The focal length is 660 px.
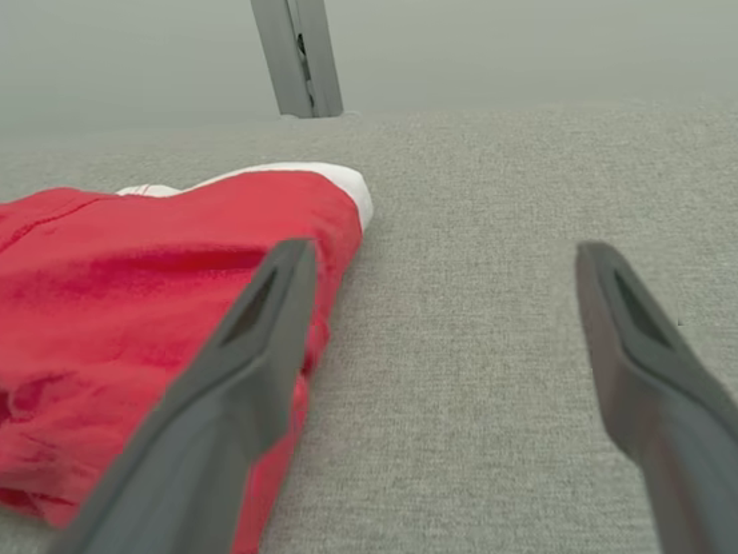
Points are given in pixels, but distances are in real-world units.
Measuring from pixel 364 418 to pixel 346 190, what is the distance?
10.4 cm

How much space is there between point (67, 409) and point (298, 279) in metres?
0.118

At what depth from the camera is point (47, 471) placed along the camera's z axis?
7.47 inches

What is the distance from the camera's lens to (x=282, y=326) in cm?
9.2

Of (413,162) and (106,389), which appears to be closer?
(106,389)

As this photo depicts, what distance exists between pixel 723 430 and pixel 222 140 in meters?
0.411

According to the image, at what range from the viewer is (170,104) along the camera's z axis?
2.586ft

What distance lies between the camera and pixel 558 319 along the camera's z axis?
0.256m

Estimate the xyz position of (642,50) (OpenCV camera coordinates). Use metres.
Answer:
(0.297, -0.245, 0.675)

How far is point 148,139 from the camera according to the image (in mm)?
462

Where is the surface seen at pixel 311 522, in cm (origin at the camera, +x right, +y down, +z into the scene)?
(-1.7, 7.4, 21.0)

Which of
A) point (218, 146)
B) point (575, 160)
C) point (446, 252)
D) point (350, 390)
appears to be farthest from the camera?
point (218, 146)

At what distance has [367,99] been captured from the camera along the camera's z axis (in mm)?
757

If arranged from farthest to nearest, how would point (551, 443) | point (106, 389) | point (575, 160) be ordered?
point (575, 160) > point (551, 443) > point (106, 389)

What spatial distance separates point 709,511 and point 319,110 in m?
0.750

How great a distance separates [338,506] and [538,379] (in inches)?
3.18

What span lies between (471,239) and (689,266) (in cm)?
9.4

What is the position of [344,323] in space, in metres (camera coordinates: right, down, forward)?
(-0.009, 0.019, 0.271)

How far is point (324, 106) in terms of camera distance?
771 mm

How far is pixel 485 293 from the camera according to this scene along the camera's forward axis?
0.897 feet

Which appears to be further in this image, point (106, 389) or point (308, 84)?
point (308, 84)

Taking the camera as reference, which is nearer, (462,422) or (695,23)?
(462,422)

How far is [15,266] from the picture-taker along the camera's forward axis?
9.42 inches
